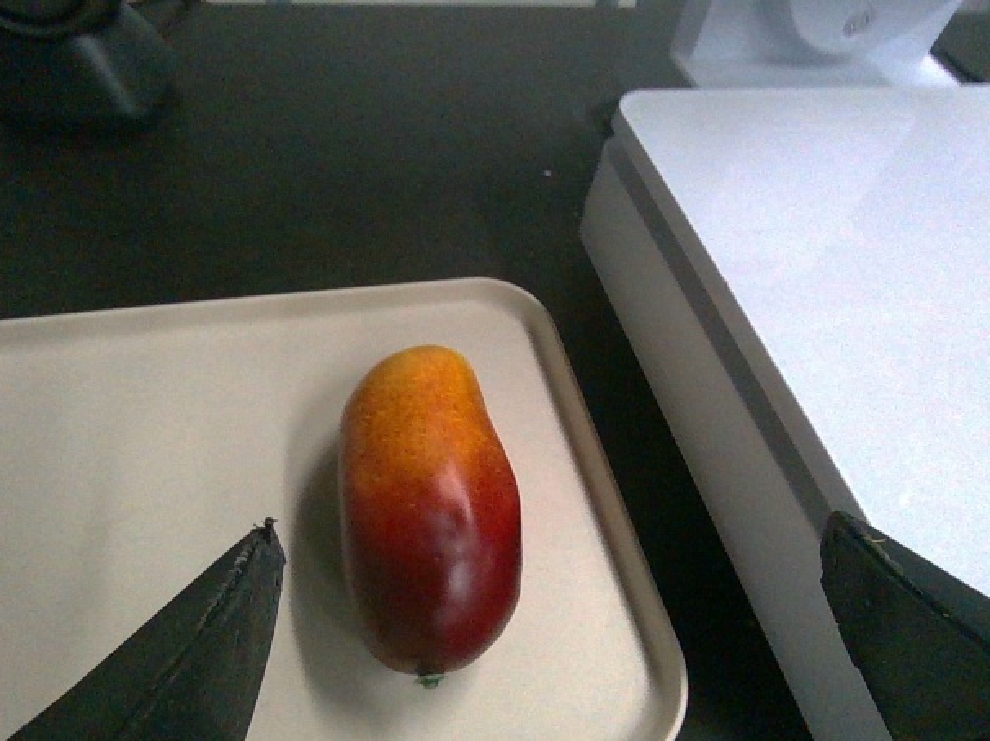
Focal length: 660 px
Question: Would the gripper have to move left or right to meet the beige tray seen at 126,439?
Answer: left

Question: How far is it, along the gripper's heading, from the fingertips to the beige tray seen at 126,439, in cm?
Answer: About 14.5cm along the axis.

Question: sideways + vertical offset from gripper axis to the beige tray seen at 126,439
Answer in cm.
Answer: It's 15.4cm to the left and 7.4cm down in the gripper's frame.

